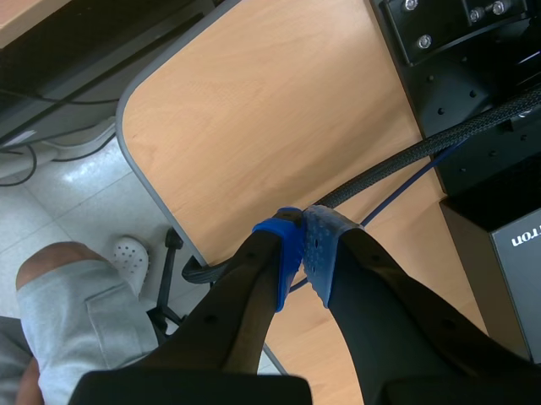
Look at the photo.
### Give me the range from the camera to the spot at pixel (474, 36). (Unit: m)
0.265 m.

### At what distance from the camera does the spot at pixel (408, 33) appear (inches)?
10.1 in.

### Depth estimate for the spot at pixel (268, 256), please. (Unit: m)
0.095 m.

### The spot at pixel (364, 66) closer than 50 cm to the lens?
Yes.

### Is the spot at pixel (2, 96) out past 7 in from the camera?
Yes.

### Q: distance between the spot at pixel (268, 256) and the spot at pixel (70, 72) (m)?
0.470 m.

